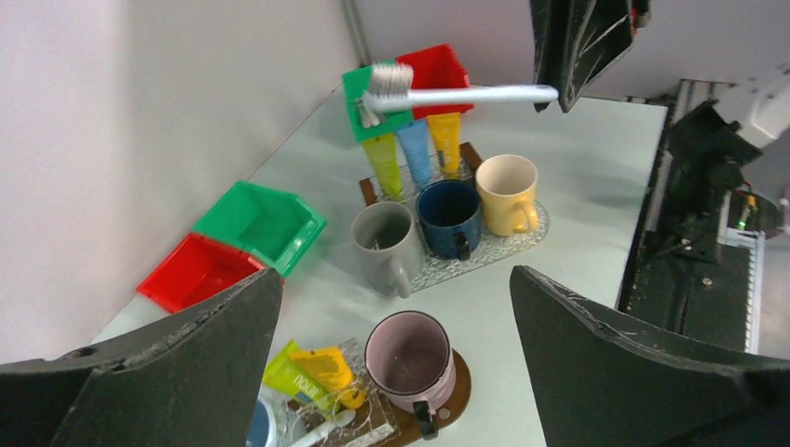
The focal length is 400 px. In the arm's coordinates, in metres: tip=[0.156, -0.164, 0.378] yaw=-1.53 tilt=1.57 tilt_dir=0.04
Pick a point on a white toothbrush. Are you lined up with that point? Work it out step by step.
White toothbrush: pixel (347, 414)
Going straight down, the gripper lands: below the picture
Offset right in the picture ≈ -0.115 m
Offset up in the picture ≈ 0.030 m
Picture right, in the arm's axes = (cos(yaw), sin(yaw)) = (cos(-1.53), sin(-1.53)) = (0.041, -0.999)
Picture up, in the arm's axes = (-sin(yaw), cos(yaw)) = (0.999, 0.041)
Move = offset right · picture right + offset up · picture up = -0.115 · (0.041, -0.999) + 0.030 · (0.999, 0.041) = (0.025, 0.116) m
Target = tip + move = (0.156, -0.164) + (0.025, 0.116) = (0.181, -0.048) m
Distance to move = √(0.025² + 0.116²) = 0.119 m
Lined up (within 0.02 m)? 0.119 ≥ 0.02, so no
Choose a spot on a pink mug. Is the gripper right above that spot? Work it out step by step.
Pink mug: pixel (410, 365)
Going straight down, the gripper lands: below the picture
Offset right in the picture ≈ -0.061 m
Offset up in the picture ≈ 0.099 m
Picture right, in the arm's axes = (cos(yaw), sin(yaw)) = (cos(-1.53), sin(-1.53)) = (0.041, -0.999)
Picture up, in the arm's axes = (-sin(yaw), cos(yaw)) = (0.999, 0.041)
Move = offset right · picture right + offset up · picture up = -0.061 · (0.041, -0.999) + 0.099 · (0.999, 0.041) = (0.096, 0.065) m
Target = tip + move = (0.156, -0.164) + (0.096, 0.065) = (0.252, -0.099) m
Distance to move = √(0.096² + 0.065²) = 0.116 m
Lined up (within 0.02 m)? 0.116 ≥ 0.02, so no
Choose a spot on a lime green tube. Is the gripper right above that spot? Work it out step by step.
Lime green tube: pixel (286, 377)
Going straight down, the gripper lands: below the picture
Offset right in the picture ≈ -0.156 m
Offset up in the picture ≈ 0.049 m
Picture right, in the arm's axes = (cos(yaw), sin(yaw)) = (cos(-1.53), sin(-1.53)) = (0.041, -0.999)
Picture up, in the arm's axes = (-sin(yaw), cos(yaw)) = (0.999, 0.041)
Move = offset right · picture right + offset up · picture up = -0.156 · (0.041, -0.999) + 0.049 · (0.999, 0.041) = (0.043, 0.158) m
Target = tip + move = (0.156, -0.164) + (0.043, 0.158) = (0.199, -0.006) m
Distance to move = √(0.043² + 0.158²) = 0.164 m
Lined up (within 0.02 m)? 0.164 ≥ 0.02, so no
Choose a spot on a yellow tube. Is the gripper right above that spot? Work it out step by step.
Yellow tube: pixel (321, 362)
Going straight down, the gripper lands: below the picture
Offset right in the picture ≈ -0.120 m
Offset up in the picture ≈ 0.059 m
Picture right, in the arm's axes = (cos(yaw), sin(yaw)) = (cos(-1.53), sin(-1.53)) = (0.041, -0.999)
Picture up, in the arm's axes = (-sin(yaw), cos(yaw)) = (0.999, 0.041)
Move = offset right · picture right + offset up · picture up = -0.120 · (0.041, -0.999) + 0.059 · (0.999, 0.041) = (0.054, 0.122) m
Target = tip + move = (0.156, -0.164) + (0.054, 0.122) = (0.210, -0.042) m
Distance to move = √(0.054² + 0.122²) = 0.133 m
Lined up (within 0.02 m)? 0.133 ≥ 0.02, so no
